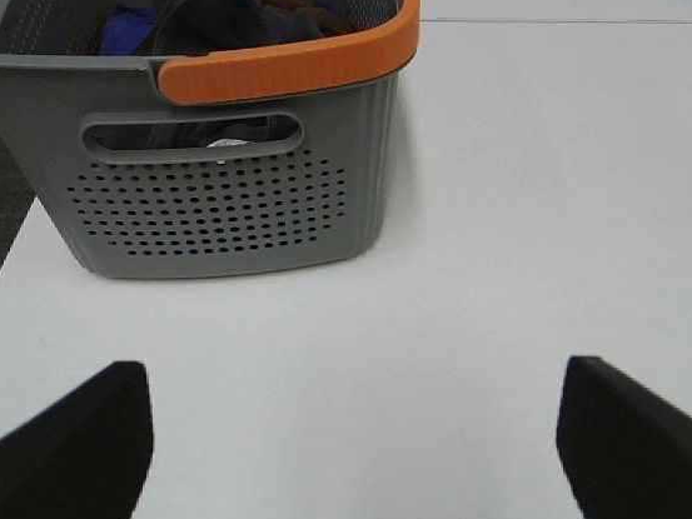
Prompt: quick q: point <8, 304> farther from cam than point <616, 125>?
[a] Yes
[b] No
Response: b

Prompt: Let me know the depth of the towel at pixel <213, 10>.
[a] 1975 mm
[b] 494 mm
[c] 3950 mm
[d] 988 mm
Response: b

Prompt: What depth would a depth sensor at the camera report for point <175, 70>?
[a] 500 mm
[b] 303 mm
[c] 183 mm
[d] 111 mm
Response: b

